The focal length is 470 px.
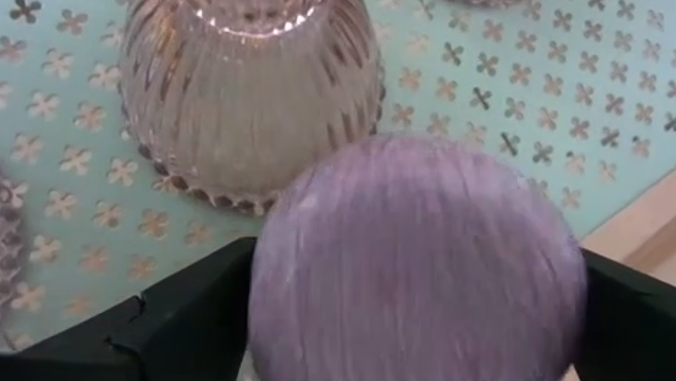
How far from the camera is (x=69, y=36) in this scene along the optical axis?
12.1cm

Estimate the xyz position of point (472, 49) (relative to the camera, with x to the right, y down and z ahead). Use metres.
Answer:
(0.040, -0.042, 0.136)

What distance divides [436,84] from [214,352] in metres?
0.092

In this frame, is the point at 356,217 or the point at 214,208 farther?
the point at 214,208

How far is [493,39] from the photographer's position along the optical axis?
5.42 inches

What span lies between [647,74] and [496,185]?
0.102 m

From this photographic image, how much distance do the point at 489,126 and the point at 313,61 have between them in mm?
62

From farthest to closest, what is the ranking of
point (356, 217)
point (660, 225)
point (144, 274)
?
point (660, 225) > point (144, 274) > point (356, 217)

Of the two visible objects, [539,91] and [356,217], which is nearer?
[356,217]

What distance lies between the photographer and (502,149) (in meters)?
0.135

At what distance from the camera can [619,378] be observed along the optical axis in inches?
3.08

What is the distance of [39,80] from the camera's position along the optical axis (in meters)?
0.119

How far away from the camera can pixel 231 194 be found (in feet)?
0.391

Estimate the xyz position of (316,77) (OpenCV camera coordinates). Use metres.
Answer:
(-0.005, -0.025, 0.102)

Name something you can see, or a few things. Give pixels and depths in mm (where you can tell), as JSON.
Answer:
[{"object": "green stand", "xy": [587, 129], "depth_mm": 140}, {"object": "pale mint-green stand", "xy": [572, 100], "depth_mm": 140}, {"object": "pink ribbed glass holder", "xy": [417, 283]}]

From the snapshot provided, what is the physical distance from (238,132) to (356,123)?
0.029m

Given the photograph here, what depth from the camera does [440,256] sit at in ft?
0.267

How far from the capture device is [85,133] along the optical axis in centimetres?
11.9
